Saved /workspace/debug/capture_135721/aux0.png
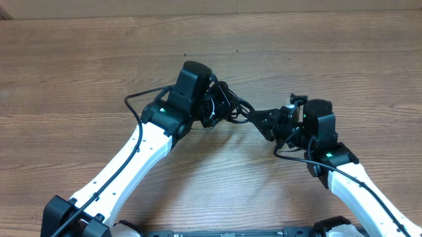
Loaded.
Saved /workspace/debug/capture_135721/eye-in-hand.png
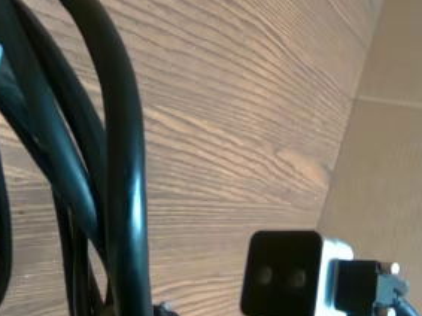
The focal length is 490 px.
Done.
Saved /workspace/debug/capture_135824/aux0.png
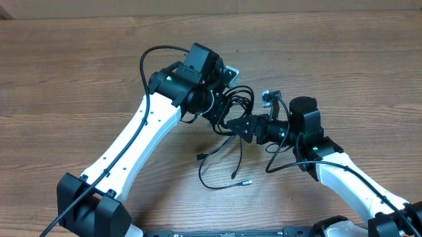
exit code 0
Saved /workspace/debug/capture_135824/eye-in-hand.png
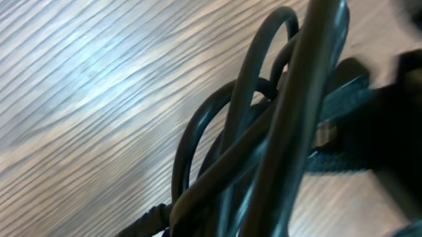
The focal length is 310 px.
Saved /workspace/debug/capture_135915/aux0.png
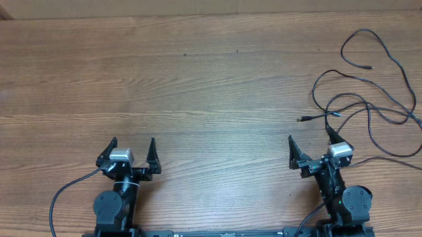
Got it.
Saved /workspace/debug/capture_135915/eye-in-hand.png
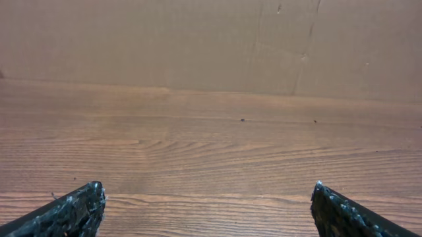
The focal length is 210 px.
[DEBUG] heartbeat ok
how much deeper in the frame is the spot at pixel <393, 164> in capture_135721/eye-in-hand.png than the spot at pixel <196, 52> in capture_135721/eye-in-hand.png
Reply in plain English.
Along the optical axis, the spot at pixel <393, 164> in capture_135721/eye-in-hand.png is offset behind the spot at pixel <196, 52> in capture_135721/eye-in-hand.png by 39.1 cm.
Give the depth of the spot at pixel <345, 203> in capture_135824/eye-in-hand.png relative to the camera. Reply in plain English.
The camera's distance to the spot at pixel <345, 203> in capture_135824/eye-in-hand.png comes out to 33.6 cm.
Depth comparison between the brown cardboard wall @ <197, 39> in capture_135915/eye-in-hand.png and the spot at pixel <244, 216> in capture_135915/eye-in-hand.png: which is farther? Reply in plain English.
Ranking the brown cardboard wall @ <197, 39> in capture_135915/eye-in-hand.png and the spot at pixel <244, 216> in capture_135915/eye-in-hand.png by depth, the farther comes out as the brown cardboard wall @ <197, 39> in capture_135915/eye-in-hand.png.
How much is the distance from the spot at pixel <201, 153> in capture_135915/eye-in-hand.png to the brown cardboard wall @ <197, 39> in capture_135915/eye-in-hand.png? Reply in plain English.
Measured in 3D, the distance from the spot at pixel <201, 153> in capture_135915/eye-in-hand.png to the brown cardboard wall @ <197, 39> in capture_135915/eye-in-hand.png is 32.5 cm.
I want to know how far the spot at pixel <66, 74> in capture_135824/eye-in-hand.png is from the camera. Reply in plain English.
The camera's distance to the spot at pixel <66, 74> in capture_135824/eye-in-hand.png comes out to 24.5 cm.
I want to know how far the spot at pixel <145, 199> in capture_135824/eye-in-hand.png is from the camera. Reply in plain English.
The distance from the camera to the spot at pixel <145, 199> in capture_135824/eye-in-hand.png is 26.2 cm.
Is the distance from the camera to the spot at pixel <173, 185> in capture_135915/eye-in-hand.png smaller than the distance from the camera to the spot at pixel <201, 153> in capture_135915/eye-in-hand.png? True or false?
True
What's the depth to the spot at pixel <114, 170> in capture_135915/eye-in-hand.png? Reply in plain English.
In camera coordinates, the spot at pixel <114, 170> in capture_135915/eye-in-hand.png has a depth of 32.6 cm.
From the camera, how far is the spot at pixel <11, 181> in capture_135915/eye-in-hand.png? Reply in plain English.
From the lens, the spot at pixel <11, 181> in capture_135915/eye-in-hand.png is about 29.2 cm away.
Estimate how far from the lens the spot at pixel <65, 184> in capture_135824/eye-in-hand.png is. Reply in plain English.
The spot at pixel <65, 184> in capture_135824/eye-in-hand.png lies at roughly 24.1 cm from the camera.
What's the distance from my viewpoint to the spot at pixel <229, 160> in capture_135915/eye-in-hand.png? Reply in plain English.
The z-distance from the camera to the spot at pixel <229, 160> in capture_135915/eye-in-hand.png is 36.7 cm.
